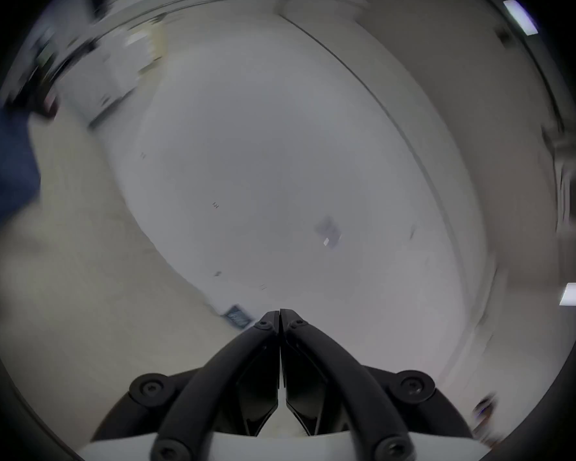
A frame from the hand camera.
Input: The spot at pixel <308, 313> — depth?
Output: Estimated at 50 inches.
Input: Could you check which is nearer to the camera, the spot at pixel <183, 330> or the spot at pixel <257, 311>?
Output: Looks like the spot at pixel <183, 330>.
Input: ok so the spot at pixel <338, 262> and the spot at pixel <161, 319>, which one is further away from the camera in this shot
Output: The more distant is the spot at pixel <338, 262>.
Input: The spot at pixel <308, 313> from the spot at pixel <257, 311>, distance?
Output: They're about 15 inches apart.
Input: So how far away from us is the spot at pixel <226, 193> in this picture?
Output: It's about 46 inches away.
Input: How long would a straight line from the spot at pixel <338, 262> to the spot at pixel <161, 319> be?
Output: 47 inches
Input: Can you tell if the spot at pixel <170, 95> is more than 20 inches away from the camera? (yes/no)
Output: Yes.
